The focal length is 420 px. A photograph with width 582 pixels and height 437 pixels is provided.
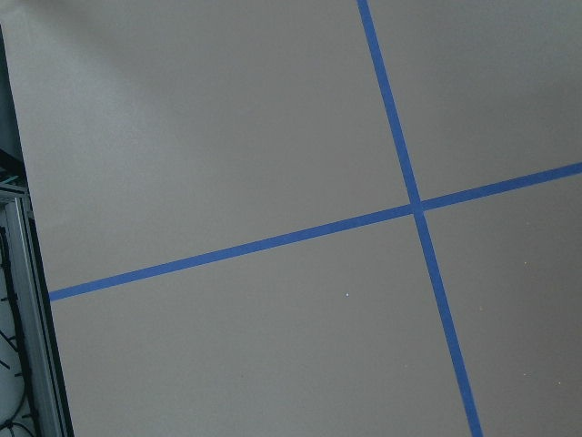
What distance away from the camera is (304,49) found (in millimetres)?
439

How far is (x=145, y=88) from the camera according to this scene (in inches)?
18.06

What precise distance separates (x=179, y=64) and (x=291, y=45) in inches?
4.82

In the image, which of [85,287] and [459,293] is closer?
[459,293]

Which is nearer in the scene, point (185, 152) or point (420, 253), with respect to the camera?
point (420, 253)

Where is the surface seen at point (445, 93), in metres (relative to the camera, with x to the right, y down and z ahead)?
(0.153, -0.126, 0.419)

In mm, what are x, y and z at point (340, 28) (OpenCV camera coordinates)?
(51, -198, 436)

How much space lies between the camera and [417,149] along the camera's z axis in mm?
419

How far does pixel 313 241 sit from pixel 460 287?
0.487 ft

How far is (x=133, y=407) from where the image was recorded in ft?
1.442

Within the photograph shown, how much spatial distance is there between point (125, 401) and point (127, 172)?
9.53 inches

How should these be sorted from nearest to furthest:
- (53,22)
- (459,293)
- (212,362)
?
(459,293)
(212,362)
(53,22)

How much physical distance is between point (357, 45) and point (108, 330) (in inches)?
15.57

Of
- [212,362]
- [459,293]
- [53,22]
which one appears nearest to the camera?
[459,293]

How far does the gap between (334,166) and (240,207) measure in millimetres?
105

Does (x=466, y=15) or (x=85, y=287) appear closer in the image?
(x=466, y=15)

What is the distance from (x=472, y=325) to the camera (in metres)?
0.403

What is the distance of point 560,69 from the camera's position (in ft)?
1.331

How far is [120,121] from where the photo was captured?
0.460m

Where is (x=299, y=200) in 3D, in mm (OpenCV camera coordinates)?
(9, -20, 431)

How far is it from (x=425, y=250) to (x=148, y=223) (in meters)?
0.286

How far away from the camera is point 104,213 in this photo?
1.497ft

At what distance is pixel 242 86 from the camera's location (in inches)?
17.52
